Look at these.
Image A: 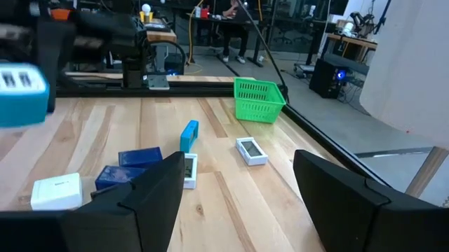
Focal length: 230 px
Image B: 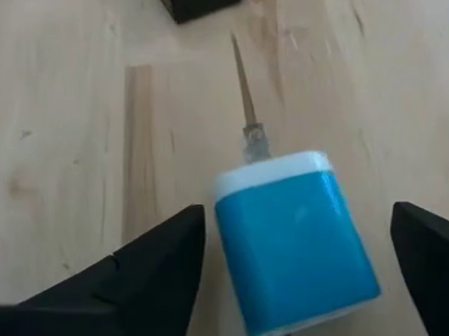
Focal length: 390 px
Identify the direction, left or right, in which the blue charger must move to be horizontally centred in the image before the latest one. Right.
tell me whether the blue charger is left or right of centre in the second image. Right.
